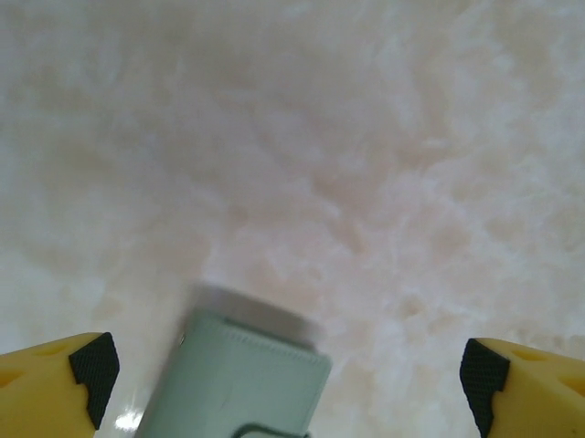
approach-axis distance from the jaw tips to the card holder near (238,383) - 4.8 cm.
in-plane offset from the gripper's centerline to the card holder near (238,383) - Left: 2.4 cm, down: 7.0 cm.
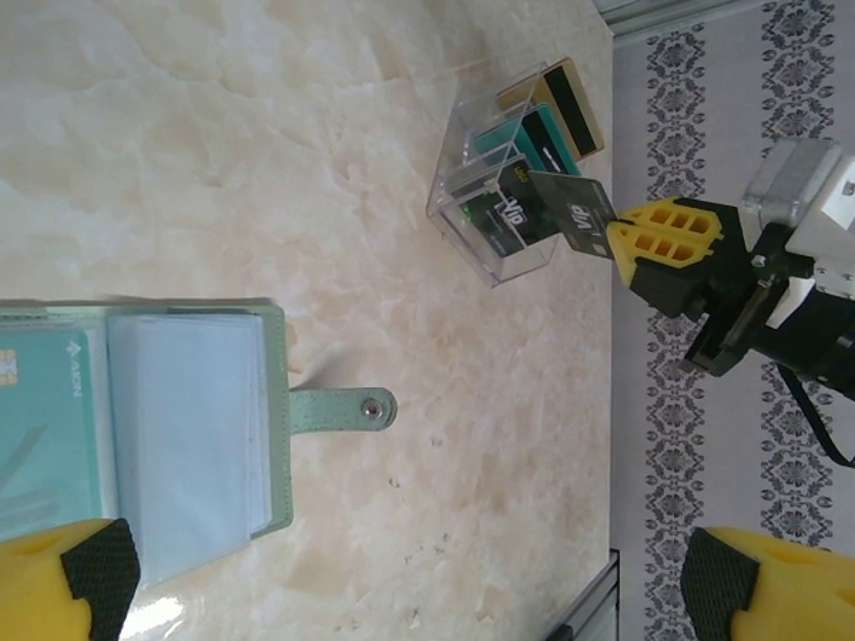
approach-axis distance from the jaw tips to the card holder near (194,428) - 11.4 cm.
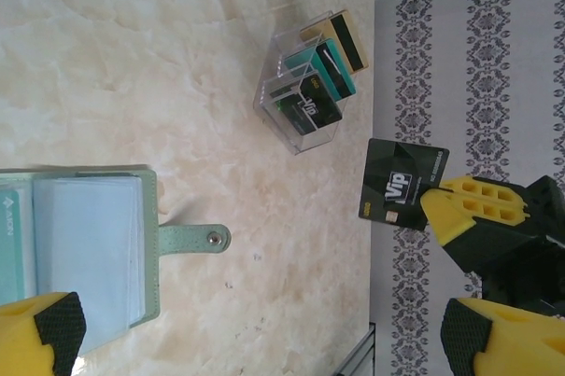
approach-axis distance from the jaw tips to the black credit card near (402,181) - 17.7 cm.
